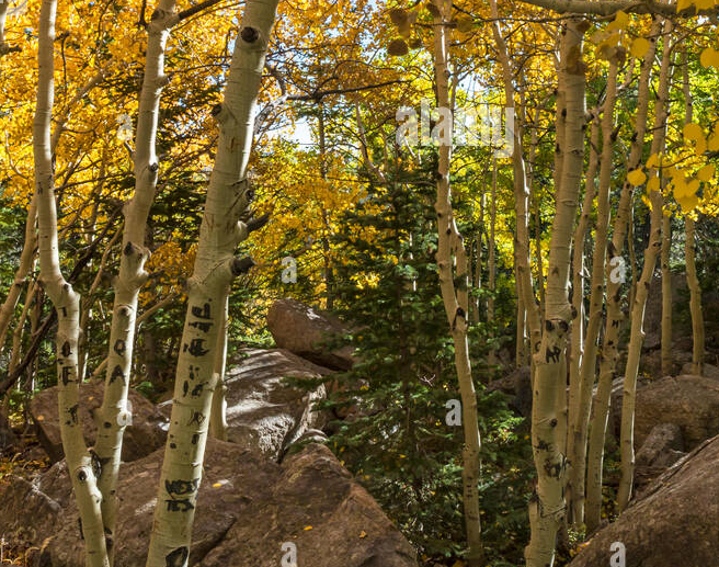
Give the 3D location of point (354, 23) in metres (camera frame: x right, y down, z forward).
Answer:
(-0.06, -3.19, 9.23)

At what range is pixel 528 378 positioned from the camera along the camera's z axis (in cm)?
1335

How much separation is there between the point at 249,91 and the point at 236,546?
197 inches

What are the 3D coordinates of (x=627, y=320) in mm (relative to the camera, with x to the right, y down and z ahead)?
(6627, 920, 18678)

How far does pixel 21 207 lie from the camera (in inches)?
601

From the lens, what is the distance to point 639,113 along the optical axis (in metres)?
7.39

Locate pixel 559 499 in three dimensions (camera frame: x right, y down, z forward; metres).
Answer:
(0.95, 1.00, 3.70)

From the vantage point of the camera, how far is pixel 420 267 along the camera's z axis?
8101mm

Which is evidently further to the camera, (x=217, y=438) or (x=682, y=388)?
(x=682, y=388)

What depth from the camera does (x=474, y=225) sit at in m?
14.0

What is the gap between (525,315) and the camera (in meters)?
10.3

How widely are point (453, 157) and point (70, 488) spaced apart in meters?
7.91

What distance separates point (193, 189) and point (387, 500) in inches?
299

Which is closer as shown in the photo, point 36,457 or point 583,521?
point 583,521

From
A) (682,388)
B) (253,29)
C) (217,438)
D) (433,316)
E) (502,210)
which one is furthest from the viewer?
(502,210)

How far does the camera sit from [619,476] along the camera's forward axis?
32.6ft

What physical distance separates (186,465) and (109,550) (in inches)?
163

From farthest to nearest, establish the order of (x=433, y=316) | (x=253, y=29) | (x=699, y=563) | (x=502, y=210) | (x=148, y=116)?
(x=502, y=210), (x=433, y=316), (x=699, y=563), (x=148, y=116), (x=253, y=29)

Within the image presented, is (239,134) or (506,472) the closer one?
(239,134)

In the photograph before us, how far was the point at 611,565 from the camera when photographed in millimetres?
6246

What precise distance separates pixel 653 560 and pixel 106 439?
4176 mm

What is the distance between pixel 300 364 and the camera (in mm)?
14454

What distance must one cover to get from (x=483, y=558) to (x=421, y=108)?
5.60 m
